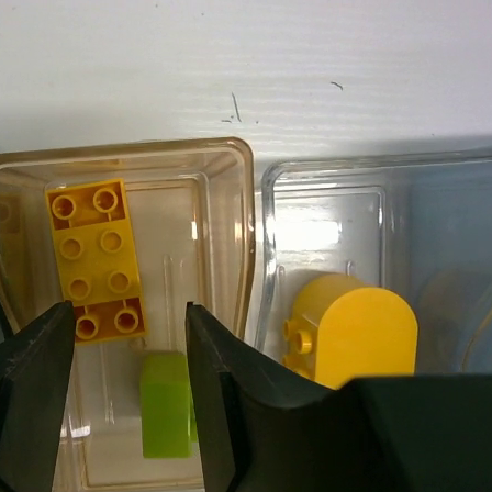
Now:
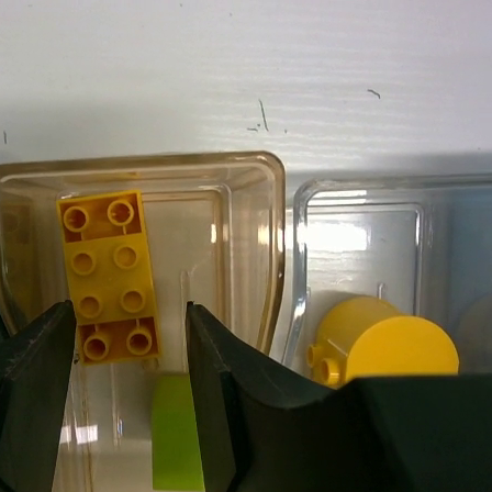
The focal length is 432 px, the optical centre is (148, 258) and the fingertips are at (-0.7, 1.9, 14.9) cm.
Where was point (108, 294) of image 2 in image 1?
[95, 277]
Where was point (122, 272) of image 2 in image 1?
[108, 256]
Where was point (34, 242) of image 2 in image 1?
[25, 231]
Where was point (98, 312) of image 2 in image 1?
[86, 294]
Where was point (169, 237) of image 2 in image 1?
[151, 223]
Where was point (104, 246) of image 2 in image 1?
[91, 232]
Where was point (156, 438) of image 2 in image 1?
[145, 415]
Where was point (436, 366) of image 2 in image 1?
[400, 336]
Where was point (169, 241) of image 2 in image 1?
[151, 226]
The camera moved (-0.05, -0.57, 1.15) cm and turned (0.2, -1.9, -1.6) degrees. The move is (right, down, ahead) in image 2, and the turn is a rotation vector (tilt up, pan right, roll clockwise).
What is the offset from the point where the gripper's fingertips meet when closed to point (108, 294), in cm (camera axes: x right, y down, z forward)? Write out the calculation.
Match in image 1: (95, 277)
Lens distortion: small
Without the rotation = (95, 277) rotated by (-0.2, 1.9, 1.6) degrees = (109, 277)
Shift in y = 277 - 294 = -17 px
Pixels from centre = 277 - 258 = 19 px
Depth = (focal length * move down - pixels from centre * move ahead) / shift = (432 * (-0.57) - 19 * 1.15) / (-17) = (-246.24 - 21.85) / (-17) = -268.09 / (-17) = 15.8 cm
Right of the camera = (x - centre x) * depth / focal length = (108 - 148) * 15.8 / 432 = -1.5 cm
Down from the camera = (y - centre y) * depth / focal length = (294 - 258) * 15.8 / 432 = 1.3 cm
From the fingertips = (right, down, depth) - fingertips = (-1.5, 1.3, 15.8) - (-0.7, 1.9, 14.9) = (-0.8, -0.6, 0.9) cm
Would the fingertips close on that exact spot? maybe
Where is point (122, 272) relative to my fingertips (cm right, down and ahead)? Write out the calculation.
Match in image 1: (108, 256)
Lens distortion: small
Without the rotation = (108, 256) rotated by (-0.2, 1.9, 1.6) degrees = (122, 257)
Shift in y = 257 - 272 = -15 px
Pixels from centre = 257 - 258 = -1 px
Depth = (focal length * move down - pixels from centre * move ahead) / shift = (432 * (-0.57) - (-1) * 1.15) / (-15) = (-246.24 - (-1.15)) / (-15) = -245.09 / (-15) = 16.3 cm
Right of the camera = (x - centre x) * depth / focal length = (122 - 148) * 16.3 / 432 = -1.0 cm
Down from the camera = (y - centre y) * depth / focal length = (272 - 258) * 16.3 / 432 = 0.5 cm
From the fingertips = (right, down, depth) - fingertips = (-1.0, 0.5, 16.3) - (-0.7, 1.9, 14.9) = (-0.3, -1.4, 1.4) cm
Would the fingertips close on that exact spot? no
